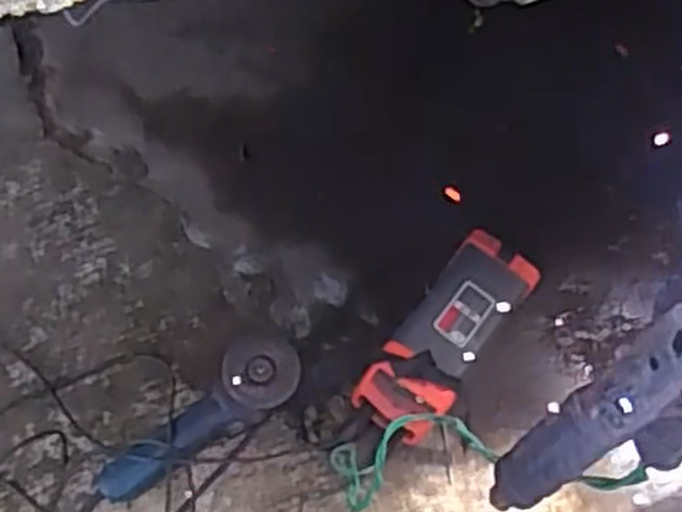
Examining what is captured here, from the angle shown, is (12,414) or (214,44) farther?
(214,44)

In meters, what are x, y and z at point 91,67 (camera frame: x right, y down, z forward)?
(-0.370, -0.278, 1.385)

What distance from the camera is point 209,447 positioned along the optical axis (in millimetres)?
1204

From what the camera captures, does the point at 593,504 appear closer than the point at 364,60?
Yes

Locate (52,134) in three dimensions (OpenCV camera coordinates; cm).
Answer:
(-41.7, -17.6, 134.9)

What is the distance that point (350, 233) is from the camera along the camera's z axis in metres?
1.315

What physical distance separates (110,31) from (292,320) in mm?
507

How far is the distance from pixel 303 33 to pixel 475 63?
260 millimetres

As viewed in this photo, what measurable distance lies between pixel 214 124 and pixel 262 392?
43.9 centimetres

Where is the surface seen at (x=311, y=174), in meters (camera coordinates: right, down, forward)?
(-0.042, -0.116, 1.340)

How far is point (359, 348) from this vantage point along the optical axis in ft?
4.171

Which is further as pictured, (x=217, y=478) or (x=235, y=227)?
(x=235, y=227)

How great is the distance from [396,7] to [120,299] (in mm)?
555

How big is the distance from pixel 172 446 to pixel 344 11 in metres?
0.650

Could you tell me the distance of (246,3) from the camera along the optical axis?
4.514 feet

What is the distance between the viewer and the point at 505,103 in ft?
4.191

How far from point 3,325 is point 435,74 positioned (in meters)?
0.683

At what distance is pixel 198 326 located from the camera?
1266 millimetres

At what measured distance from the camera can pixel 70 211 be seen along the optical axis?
1.311 meters

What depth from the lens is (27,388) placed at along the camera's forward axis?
1223 millimetres

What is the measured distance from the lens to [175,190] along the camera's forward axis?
1.336m
